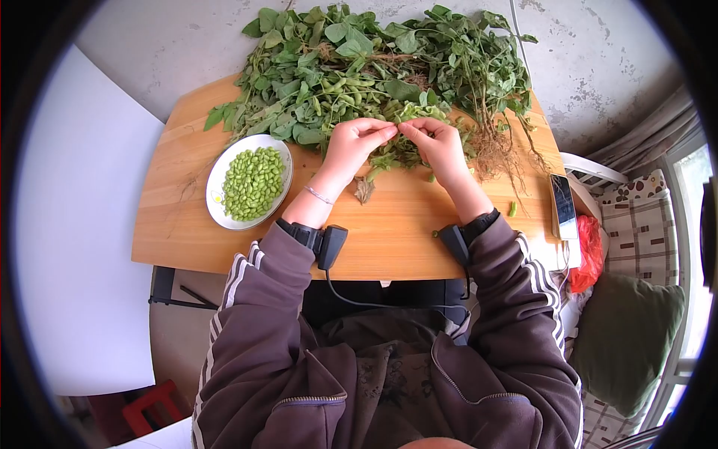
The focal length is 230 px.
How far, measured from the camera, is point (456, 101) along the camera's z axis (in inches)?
16.79

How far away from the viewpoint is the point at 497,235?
0.304m

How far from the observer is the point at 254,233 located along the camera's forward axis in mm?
378

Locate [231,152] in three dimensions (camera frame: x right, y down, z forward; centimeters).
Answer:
(-29.6, -17.7, 40.8)

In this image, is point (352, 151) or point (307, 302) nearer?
point (352, 151)

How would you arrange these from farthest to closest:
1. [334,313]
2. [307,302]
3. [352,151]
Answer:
[307,302] → [334,313] → [352,151]

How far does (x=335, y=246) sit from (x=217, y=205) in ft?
0.891

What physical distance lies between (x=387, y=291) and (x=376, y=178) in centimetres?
31.0

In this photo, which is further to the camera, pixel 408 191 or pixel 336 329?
pixel 336 329

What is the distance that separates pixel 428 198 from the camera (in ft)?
1.305

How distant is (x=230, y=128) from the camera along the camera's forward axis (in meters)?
0.445

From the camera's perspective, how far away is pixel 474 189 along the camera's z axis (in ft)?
1.045

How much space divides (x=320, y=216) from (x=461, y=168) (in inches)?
8.88

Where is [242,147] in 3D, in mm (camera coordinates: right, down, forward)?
(-268, -187, 413)

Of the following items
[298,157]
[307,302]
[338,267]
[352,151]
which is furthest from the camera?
[307,302]

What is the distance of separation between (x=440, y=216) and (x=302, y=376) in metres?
0.332

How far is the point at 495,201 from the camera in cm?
39.7

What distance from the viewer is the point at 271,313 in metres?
0.278

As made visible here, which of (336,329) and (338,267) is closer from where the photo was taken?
(338,267)

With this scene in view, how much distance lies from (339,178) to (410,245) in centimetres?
16.0

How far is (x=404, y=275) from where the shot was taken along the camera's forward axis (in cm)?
37.9

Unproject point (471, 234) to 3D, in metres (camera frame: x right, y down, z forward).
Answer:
(0.159, -0.001, 0.332)

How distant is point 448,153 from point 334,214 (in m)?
0.215
